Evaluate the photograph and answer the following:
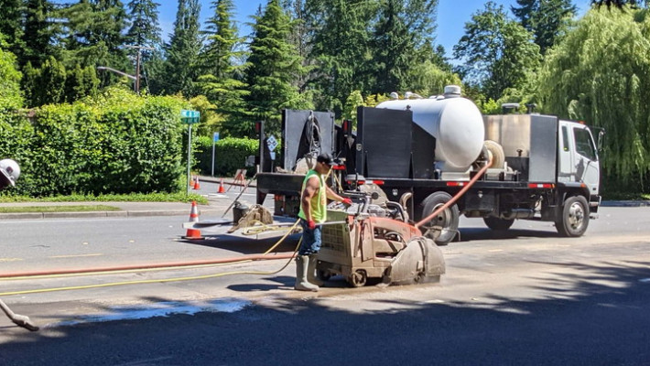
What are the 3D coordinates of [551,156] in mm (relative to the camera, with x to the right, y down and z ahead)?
(5032, -597, 18595)

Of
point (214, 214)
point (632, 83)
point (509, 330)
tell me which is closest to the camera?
point (509, 330)

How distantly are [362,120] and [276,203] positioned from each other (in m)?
2.37

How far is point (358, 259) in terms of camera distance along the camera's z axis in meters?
10.4

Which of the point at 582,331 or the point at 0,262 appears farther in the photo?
the point at 0,262

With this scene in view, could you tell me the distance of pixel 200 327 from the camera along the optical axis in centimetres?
784

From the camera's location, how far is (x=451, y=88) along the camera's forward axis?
1745cm

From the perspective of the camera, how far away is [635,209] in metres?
32.9

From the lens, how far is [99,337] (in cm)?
714

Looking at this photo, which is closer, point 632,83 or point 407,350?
point 407,350

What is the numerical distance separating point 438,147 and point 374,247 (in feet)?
21.1

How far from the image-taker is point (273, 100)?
57.4m

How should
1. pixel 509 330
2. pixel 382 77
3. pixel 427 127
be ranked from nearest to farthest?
1. pixel 509 330
2. pixel 427 127
3. pixel 382 77

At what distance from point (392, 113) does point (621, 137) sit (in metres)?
23.7

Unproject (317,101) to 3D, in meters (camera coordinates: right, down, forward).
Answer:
(-0.69, -6.99, 68.81)

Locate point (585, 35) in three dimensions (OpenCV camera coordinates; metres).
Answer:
(11.97, -6.86, 38.35)

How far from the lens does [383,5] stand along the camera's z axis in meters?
74.3

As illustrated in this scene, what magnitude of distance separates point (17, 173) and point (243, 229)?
7645mm

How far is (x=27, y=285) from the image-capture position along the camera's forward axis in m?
9.61

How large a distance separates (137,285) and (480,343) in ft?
14.3

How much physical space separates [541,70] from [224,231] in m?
27.7

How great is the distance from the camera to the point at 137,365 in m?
6.32
